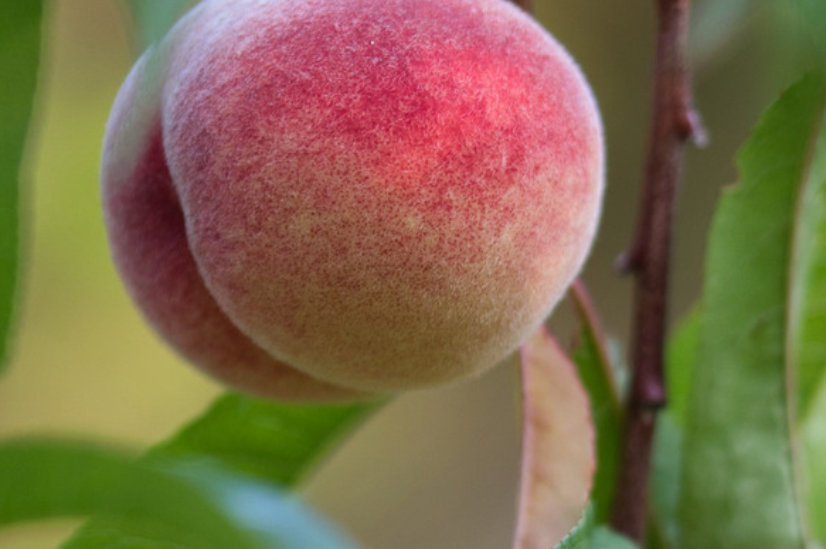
Please compare the point at <641, 443> and the peach at <349, 183> and say which is nearer to the camera.
the peach at <349, 183>
Quick check: how far is the point at <224, 176> from the point at <19, 9>?
about 41 mm
How far does the camera sit from the point at <19, 9>?
about 229 mm
Depth estimate for the point at <224, 176>, please.
about 209 mm
What is the depth value of the point at <424, 285>?
about 209 mm
Using depth, how far is the peach at <349, 183> from the point at <424, 285>?
about 15 mm
